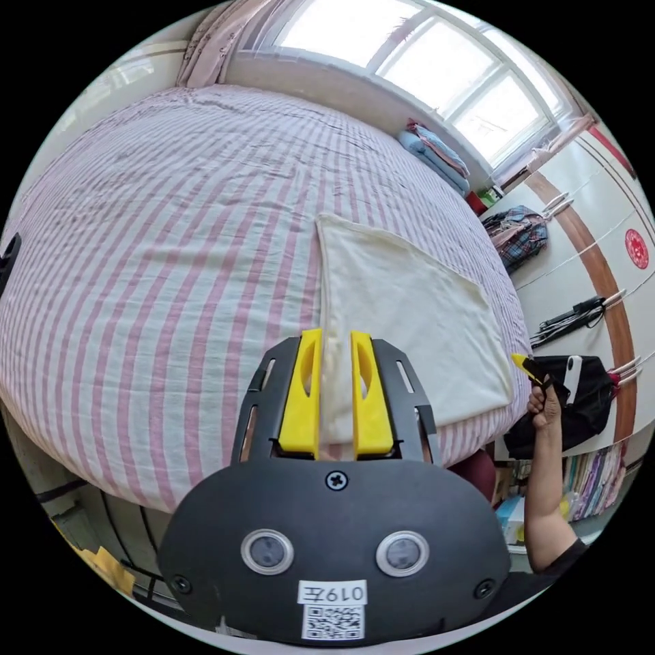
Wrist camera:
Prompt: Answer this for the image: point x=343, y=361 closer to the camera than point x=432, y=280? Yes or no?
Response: yes

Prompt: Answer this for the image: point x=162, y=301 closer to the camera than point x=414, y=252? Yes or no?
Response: yes

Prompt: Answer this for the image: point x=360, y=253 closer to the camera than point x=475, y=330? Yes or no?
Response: yes

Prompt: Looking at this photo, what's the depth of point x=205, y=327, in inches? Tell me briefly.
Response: 11.4 inches.

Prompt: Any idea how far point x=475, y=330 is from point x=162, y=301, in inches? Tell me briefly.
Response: roughly 38.3 inches

